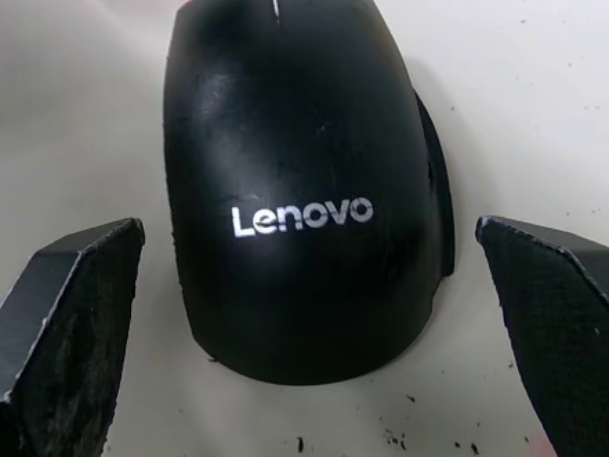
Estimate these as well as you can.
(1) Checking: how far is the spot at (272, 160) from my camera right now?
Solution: Close to 104 mm.
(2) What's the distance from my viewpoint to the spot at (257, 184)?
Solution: Depth: 103 mm.
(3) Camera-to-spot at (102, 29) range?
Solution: Its depth is about 178 mm.
